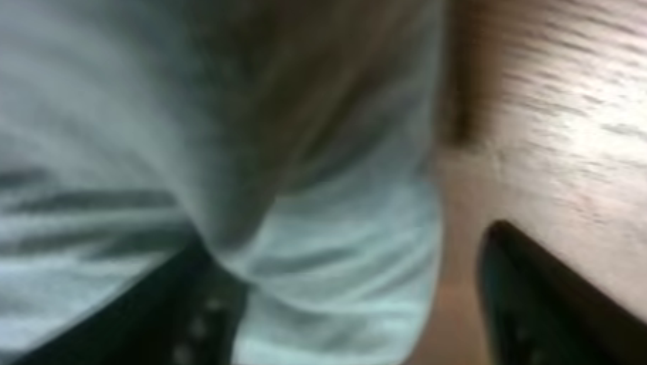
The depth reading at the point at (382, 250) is 0.12m.
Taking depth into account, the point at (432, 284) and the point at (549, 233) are 0.04m apart.
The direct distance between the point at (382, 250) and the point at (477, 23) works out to 0.06m.
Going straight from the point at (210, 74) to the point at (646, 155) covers 0.09m.
